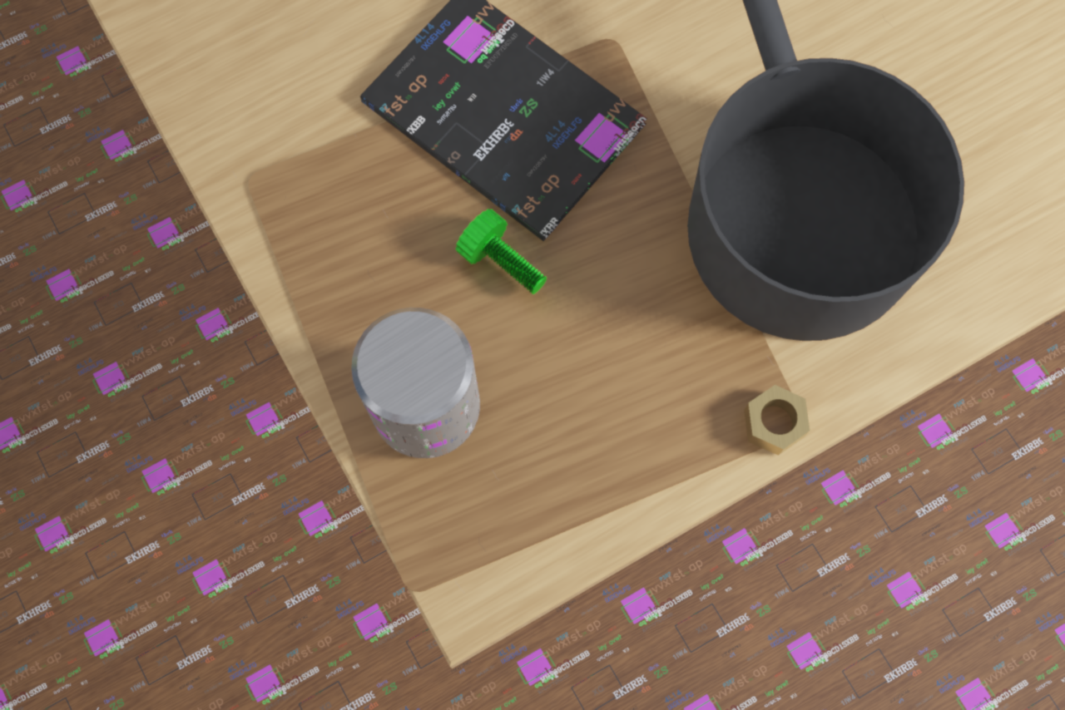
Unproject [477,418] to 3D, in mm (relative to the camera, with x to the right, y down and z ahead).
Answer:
(-37, 43, 898)

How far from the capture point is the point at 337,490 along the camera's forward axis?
1.73m

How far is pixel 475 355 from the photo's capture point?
0.92 m

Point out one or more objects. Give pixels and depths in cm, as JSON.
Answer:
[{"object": "book", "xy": [504, 112], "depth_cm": 96.1}, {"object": "nut", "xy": [785, 402], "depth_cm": 89.5}]

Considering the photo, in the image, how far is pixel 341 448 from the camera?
0.91m

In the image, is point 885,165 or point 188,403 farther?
point 188,403

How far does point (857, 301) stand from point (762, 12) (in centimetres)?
20.6

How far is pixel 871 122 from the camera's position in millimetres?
929

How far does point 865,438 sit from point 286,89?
1035 millimetres

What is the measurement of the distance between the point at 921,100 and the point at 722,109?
130 millimetres

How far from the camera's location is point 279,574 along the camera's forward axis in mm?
1703

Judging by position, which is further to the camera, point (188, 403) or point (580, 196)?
point (188, 403)

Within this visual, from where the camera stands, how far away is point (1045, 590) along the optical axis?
1.70 m

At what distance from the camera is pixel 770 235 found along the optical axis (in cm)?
94.0

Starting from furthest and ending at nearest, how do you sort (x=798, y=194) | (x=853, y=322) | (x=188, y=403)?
(x=188, y=403) > (x=798, y=194) > (x=853, y=322)

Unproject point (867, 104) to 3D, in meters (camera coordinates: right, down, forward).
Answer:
(0.230, -0.172, 0.913)

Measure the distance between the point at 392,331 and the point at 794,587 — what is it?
102.9 cm

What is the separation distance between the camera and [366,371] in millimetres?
803
